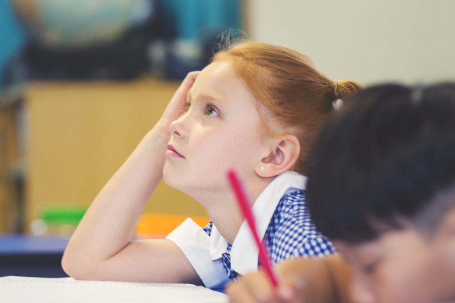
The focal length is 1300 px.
distance from camera to the red pencil near x=252, y=224? A rough figure will do. Roughly 1.4 meters.
